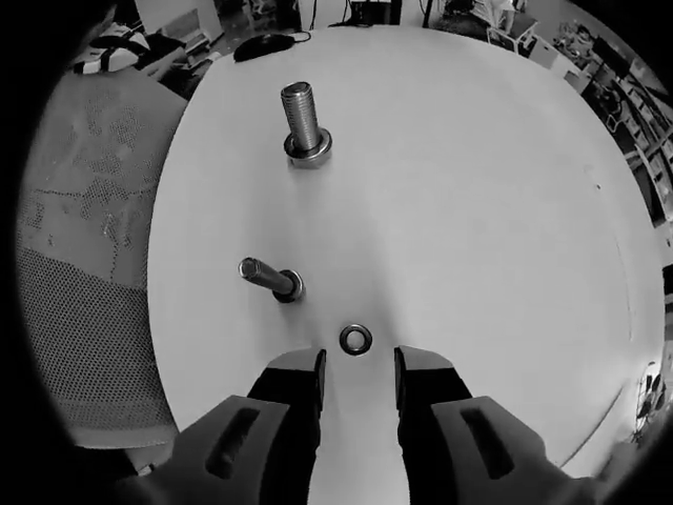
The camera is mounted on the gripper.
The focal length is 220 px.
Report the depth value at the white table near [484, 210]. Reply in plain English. Roughly 153 mm from the viewpoint.
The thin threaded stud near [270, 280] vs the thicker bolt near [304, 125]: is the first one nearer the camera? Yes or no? Yes.
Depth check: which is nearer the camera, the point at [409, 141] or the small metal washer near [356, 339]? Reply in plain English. Pretty sure it's the small metal washer near [356, 339].
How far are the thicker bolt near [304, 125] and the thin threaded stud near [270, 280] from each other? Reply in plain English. That's roughly 100 mm.
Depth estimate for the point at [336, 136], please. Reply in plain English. Estimated at 175 mm.
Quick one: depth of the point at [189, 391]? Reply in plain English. I'd estimate 113 mm.
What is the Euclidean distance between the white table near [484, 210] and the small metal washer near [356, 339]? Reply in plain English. I get 137 mm.
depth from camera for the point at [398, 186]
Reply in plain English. Close to 159 mm.
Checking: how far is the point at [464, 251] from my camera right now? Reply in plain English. 144 mm.
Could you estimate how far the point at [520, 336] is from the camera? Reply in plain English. Estimated at 124 mm.
